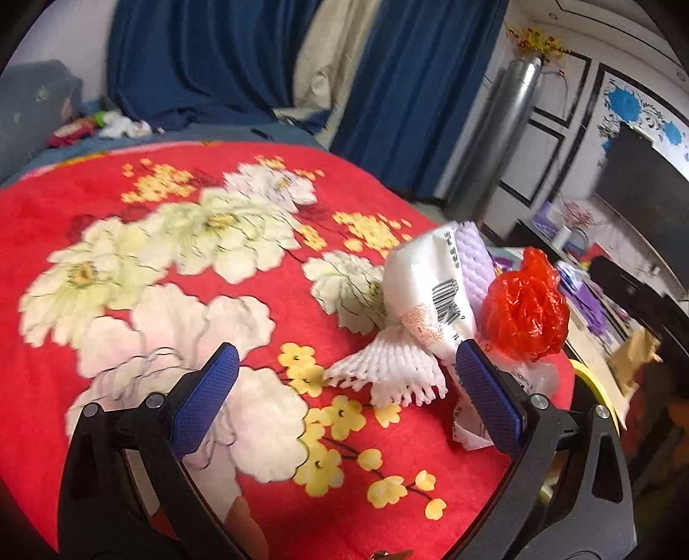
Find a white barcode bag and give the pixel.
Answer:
(431,284)

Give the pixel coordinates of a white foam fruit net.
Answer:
[387, 370]

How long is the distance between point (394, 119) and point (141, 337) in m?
2.037

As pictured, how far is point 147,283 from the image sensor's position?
0.176m

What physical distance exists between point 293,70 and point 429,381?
167.7cm

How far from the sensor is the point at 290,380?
0.162m

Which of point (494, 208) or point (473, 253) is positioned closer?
point (473, 253)

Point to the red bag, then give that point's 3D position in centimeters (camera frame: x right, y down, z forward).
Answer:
[522, 312], at (10.6, 2.3, 13.1)

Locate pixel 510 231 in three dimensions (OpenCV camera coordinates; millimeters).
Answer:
(1338, -337, 1812)

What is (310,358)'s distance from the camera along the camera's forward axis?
18.1cm

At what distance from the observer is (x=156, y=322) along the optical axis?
0.157 metres

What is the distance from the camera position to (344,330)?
21.2cm

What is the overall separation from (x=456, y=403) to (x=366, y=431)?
83 mm

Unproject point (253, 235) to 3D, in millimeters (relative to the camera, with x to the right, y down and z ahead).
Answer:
(-93, -39, 259)

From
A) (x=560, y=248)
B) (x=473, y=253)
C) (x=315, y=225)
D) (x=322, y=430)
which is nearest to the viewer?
(x=322, y=430)

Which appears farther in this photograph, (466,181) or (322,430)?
(466,181)

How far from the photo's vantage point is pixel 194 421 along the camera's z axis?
2.59 inches

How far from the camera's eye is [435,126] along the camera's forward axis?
1.884 m

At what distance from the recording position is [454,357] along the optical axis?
149 mm

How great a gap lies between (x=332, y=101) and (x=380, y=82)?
413 mm
